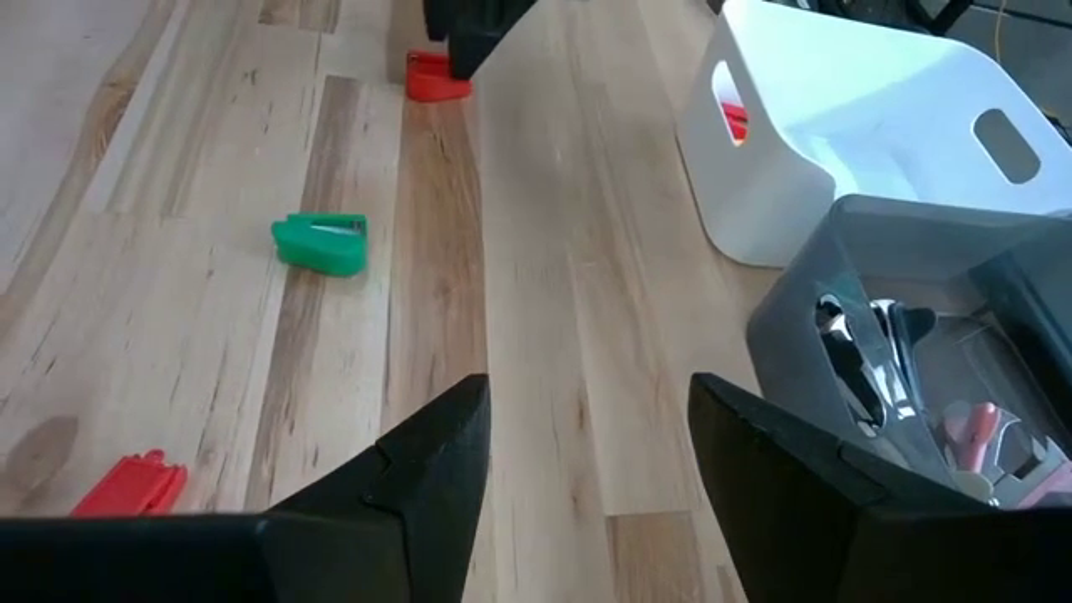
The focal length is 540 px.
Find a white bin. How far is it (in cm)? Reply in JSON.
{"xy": [865, 97], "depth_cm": 36.6}
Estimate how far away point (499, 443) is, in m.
0.220
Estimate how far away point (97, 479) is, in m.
0.180
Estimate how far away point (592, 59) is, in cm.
38.0
